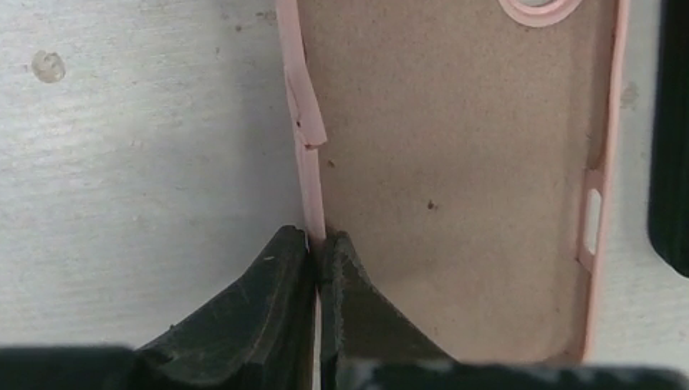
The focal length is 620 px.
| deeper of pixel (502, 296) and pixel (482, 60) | Pixel (502, 296). |
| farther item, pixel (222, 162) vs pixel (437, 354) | Pixel (222, 162). |
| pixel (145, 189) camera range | 14.5 cm. |
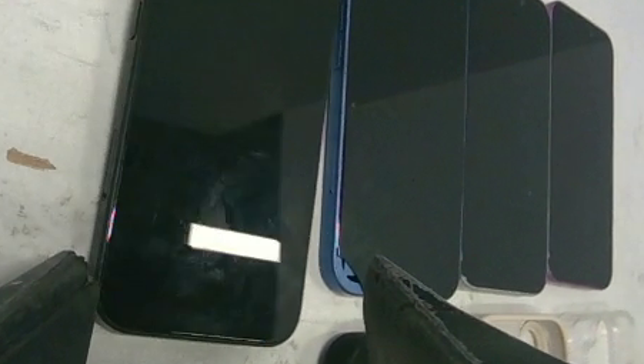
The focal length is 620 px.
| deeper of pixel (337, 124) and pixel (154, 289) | Pixel (337, 124). |
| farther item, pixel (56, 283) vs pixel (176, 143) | Pixel (176, 143). |
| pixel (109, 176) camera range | 16.2 cm. |
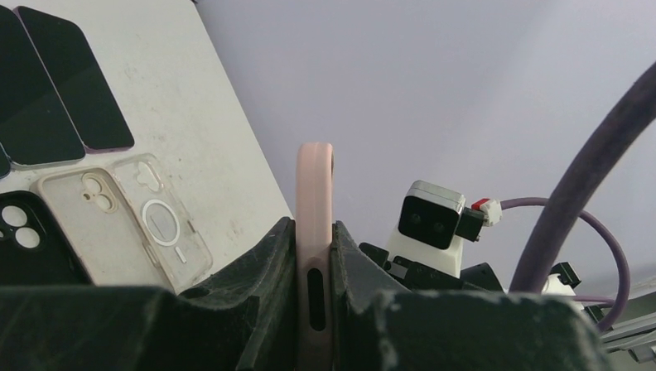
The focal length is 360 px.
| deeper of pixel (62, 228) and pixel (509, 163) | Pixel (509, 163). |
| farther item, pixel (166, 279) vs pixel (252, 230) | Pixel (252, 230). |
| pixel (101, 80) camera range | 38.4 cm. |
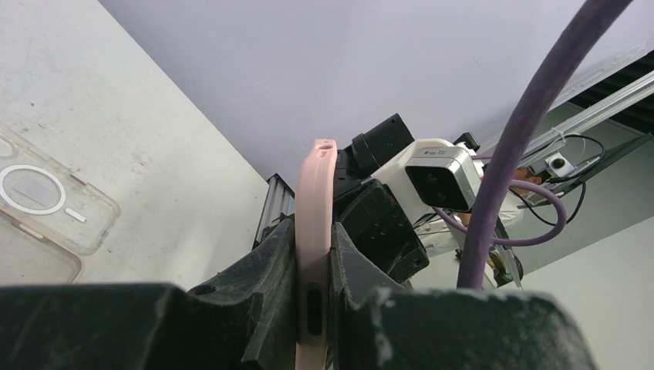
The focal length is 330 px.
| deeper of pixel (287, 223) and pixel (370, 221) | Pixel (370, 221). |
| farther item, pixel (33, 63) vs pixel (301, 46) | Pixel (301, 46). |
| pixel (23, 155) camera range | 32.4 cm. |
